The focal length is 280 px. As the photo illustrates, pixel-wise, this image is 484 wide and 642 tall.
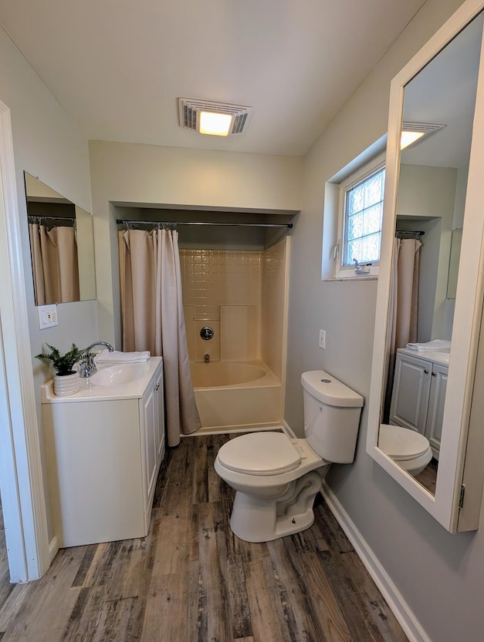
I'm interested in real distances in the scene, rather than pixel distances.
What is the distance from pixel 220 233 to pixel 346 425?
249cm

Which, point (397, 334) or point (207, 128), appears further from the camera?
point (207, 128)

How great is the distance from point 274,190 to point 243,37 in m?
1.06

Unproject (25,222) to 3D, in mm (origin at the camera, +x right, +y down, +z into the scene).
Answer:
(-982, -449, 1238)

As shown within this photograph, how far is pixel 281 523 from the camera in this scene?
5.12 feet

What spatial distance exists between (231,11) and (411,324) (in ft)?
4.44

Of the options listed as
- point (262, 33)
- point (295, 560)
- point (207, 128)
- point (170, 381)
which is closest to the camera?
point (262, 33)

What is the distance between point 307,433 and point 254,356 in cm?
181

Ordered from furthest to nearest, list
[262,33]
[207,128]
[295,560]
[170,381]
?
[170,381] → [207,128] → [295,560] → [262,33]

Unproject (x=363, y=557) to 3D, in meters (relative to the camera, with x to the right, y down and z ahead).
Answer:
(0.61, 1.18, 1.39)

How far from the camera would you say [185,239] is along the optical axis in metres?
3.15

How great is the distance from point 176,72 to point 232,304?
7.49 feet

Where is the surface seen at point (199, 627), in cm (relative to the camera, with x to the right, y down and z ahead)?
(-17, 122, 111)

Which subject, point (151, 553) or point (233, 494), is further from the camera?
point (233, 494)

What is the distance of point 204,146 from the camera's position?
1.97 meters

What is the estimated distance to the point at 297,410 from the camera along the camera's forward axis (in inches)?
90.2

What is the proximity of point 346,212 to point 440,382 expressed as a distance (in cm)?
123

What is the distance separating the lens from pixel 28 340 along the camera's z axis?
1.20 m

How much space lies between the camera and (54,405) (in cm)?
135

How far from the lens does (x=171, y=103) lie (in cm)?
152

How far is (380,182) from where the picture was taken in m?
1.42

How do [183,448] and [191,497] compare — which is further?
[183,448]

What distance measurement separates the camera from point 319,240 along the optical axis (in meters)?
1.86
